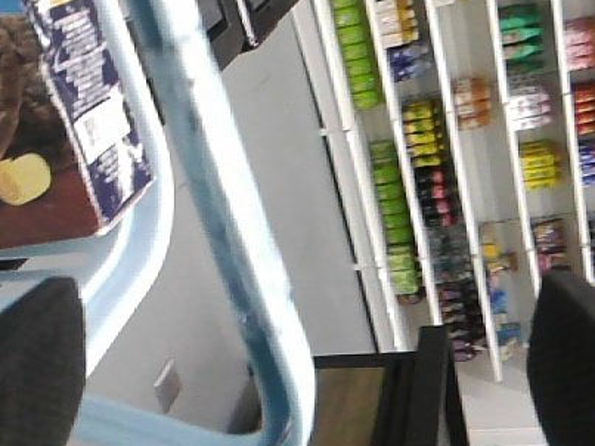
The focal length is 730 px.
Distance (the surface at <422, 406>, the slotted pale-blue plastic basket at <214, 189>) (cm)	229.6
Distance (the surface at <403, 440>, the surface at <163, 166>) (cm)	209.2
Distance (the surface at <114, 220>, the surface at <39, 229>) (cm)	2.5
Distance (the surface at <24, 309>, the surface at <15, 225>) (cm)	16.7
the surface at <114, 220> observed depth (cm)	26.6
